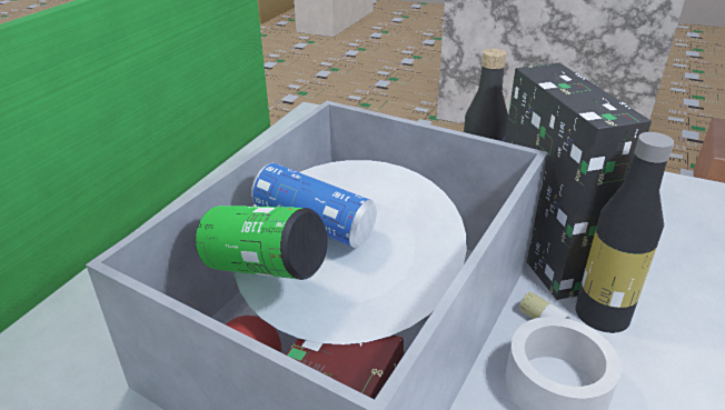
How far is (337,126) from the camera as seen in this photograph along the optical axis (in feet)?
2.596

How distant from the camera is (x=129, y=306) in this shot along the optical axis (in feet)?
1.641

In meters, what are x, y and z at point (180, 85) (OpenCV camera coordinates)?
(-0.317, -0.210, 0.981)

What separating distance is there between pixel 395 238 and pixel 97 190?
51.0cm

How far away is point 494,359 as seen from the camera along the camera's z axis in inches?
25.07

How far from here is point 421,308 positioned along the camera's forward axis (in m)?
0.552

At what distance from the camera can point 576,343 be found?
2.020 ft

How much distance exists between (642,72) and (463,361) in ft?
6.075

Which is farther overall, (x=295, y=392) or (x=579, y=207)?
(x=579, y=207)

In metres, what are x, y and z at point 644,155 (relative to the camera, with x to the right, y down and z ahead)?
(0.267, -0.048, 0.561)

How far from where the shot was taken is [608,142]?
59.3 cm

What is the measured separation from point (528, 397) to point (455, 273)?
0.445ft

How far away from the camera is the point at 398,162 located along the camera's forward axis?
2.527 feet

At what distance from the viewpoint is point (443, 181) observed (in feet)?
2.458

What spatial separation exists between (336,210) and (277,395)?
0.670 ft

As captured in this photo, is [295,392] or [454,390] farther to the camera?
[454,390]

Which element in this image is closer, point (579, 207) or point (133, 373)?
point (133, 373)

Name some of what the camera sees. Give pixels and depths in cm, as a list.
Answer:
- box [573,166]: 63.0 cm
- bottle [625,240]: 59.8 cm
- can [326,199]: 59.2 cm
